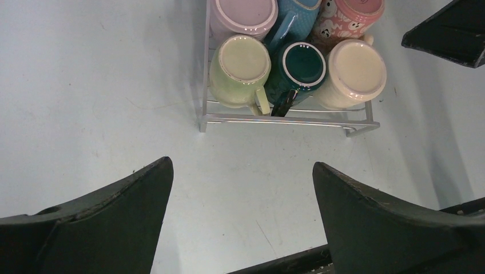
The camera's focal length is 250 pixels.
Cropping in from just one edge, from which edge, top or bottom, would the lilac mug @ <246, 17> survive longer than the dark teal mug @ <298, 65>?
bottom
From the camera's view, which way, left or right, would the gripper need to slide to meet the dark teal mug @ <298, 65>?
right
